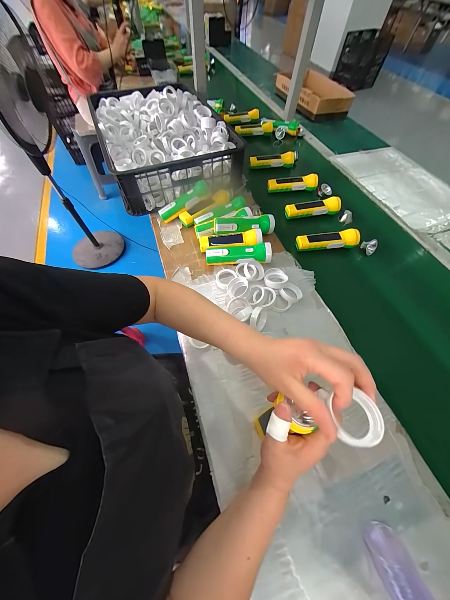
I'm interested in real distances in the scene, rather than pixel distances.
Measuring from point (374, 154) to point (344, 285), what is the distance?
67.6 cm

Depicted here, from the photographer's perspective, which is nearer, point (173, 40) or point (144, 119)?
point (144, 119)

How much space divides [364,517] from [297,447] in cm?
21.6

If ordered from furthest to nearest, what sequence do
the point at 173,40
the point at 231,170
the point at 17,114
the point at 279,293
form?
the point at 173,40 → the point at 17,114 → the point at 231,170 → the point at 279,293

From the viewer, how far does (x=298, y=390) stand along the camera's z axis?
22.4cm

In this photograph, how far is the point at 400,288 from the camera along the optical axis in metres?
0.583

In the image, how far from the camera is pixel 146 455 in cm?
21.0

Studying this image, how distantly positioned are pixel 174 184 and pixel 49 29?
1.294 meters

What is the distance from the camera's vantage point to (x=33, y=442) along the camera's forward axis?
162mm

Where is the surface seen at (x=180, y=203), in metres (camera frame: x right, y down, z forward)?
(-0.131, -0.282, 0.608)

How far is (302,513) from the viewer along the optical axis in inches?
12.46

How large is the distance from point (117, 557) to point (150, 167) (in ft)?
2.192

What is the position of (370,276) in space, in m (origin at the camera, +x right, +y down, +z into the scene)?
(0.413, -0.066, 0.590)

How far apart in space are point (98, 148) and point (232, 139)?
1.486m

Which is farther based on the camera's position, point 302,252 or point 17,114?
point 17,114

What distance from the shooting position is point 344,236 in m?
0.572

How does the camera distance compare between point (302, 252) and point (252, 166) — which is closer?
point (302, 252)

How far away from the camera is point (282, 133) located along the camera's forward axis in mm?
924

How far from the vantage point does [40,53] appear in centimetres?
154.1

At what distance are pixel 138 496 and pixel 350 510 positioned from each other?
335 millimetres

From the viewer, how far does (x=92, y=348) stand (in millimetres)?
230

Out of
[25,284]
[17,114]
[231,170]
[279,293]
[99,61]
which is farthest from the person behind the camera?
[99,61]

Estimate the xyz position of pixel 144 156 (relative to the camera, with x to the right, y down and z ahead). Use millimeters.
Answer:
(-260, -463, 673)
